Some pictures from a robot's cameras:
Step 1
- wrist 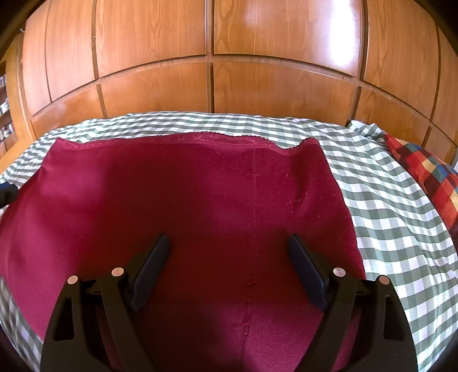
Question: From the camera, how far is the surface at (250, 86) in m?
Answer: 0.383

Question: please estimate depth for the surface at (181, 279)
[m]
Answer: 0.093

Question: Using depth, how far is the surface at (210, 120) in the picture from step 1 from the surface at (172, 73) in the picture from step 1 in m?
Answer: 0.207

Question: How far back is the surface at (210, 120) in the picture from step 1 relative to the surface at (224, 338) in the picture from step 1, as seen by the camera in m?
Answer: 0.265

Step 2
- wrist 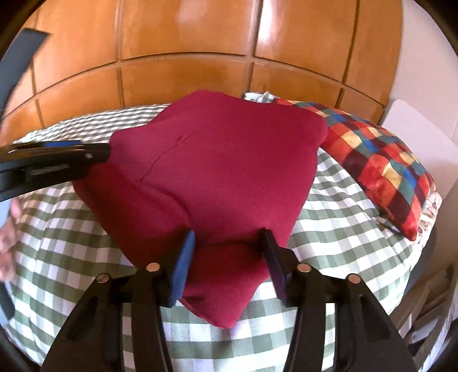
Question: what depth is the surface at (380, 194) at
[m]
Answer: 0.197

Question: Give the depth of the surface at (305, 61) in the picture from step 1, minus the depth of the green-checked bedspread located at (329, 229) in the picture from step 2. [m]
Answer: 0.137

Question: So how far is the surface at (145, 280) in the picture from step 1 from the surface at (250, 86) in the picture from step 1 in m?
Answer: 0.441

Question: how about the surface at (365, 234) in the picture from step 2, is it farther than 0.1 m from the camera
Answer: yes

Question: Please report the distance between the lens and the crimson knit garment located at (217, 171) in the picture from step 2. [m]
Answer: 0.142

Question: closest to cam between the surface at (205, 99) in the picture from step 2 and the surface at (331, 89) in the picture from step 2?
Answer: surface at (205, 99) in the picture from step 2

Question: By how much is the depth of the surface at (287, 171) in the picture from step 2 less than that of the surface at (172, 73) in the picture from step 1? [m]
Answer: 0.229

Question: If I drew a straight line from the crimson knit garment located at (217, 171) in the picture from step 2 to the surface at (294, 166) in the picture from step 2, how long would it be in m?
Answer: 0.070

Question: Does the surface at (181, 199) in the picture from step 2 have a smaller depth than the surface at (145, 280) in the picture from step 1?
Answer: no

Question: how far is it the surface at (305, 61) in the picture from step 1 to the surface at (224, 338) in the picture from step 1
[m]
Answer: 0.494

